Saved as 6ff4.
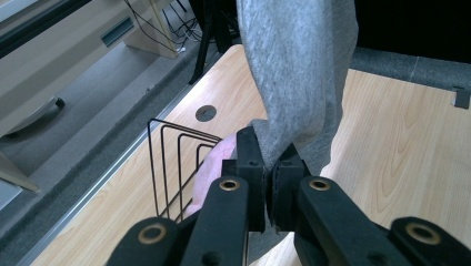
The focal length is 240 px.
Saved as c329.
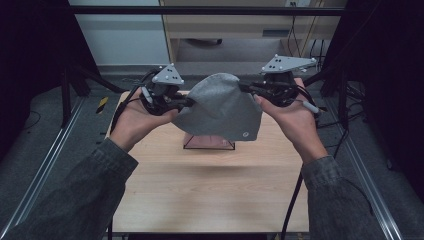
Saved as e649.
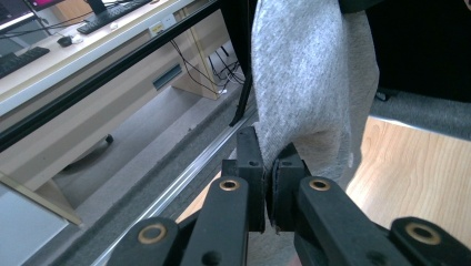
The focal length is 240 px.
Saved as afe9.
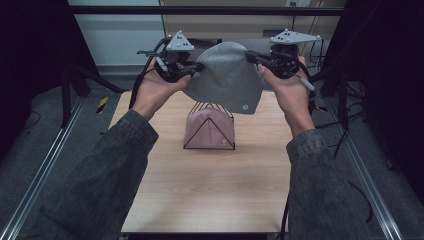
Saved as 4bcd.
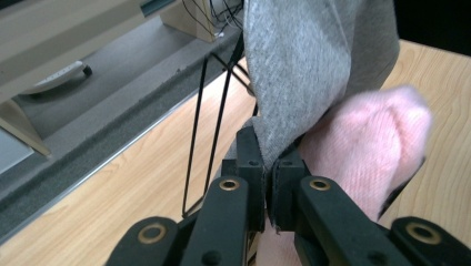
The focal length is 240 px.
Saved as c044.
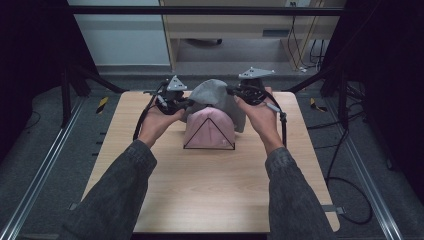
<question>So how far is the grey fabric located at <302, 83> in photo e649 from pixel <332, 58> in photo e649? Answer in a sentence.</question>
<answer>They're about 2.8 cm apart.</answer>
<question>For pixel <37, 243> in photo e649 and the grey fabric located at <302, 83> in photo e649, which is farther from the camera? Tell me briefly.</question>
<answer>Looks like pixel <37, 243> in photo e649.</answer>
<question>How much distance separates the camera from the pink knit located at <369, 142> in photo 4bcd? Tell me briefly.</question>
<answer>Maybe 10.3 cm.</answer>
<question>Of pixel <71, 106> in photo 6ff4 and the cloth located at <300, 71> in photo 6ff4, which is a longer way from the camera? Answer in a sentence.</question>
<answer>Pixel <71, 106> in photo 6ff4 is more distant.</answer>
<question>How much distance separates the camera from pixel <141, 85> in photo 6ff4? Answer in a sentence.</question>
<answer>I'd estimate 161.0 cm.</answer>
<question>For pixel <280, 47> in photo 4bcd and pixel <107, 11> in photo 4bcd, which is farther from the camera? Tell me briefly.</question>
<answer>Probably pixel <107, 11> in photo 4bcd.</answer>
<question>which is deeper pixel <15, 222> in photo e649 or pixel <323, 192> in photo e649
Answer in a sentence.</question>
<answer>It would be pixel <15, 222> in photo e649.</answer>
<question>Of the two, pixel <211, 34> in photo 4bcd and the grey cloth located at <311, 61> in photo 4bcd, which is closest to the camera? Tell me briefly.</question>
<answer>The grey cloth located at <311, 61> in photo 4bcd.</answer>
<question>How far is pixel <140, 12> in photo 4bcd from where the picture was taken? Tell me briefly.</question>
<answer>Estimated at 120.6 cm.</answer>
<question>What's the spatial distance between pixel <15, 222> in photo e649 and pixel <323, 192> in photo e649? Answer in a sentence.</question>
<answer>They're about 146.4 cm apart.</answer>
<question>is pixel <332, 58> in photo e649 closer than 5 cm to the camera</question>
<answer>No</answer>
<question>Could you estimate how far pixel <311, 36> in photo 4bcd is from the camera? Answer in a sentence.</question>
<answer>Its depth is about 9.6 cm.</answer>
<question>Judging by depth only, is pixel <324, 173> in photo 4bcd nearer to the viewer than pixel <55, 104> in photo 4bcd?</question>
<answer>Yes</answer>
